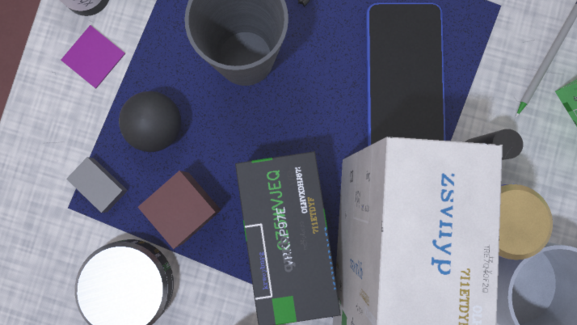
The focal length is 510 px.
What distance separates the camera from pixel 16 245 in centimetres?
48.7

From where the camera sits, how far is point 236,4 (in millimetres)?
441

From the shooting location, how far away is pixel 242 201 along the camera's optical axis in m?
0.413

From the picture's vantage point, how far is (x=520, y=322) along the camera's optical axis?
489 millimetres

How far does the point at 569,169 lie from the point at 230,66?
1.135 ft

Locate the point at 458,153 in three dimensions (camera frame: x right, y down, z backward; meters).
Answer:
(0.098, -0.005, -0.296)

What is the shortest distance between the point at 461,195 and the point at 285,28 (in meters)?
0.184

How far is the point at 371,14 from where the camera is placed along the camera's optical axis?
49.9 cm

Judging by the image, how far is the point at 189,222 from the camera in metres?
0.443

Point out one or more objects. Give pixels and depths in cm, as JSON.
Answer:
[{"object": "can", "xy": [124, 288], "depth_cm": 45.3}, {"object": "box", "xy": [287, 239], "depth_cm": 41.2}, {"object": "pen", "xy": [553, 52], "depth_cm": 50.3}, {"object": "phone", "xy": [405, 71], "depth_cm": 49.6}]

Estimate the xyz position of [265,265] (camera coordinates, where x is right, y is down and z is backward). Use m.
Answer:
(-0.019, 0.083, -0.410)

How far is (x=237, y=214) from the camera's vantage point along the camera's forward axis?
49.2 centimetres

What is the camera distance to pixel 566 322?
1.489ft

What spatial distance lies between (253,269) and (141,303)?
0.118 m

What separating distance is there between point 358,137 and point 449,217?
214mm
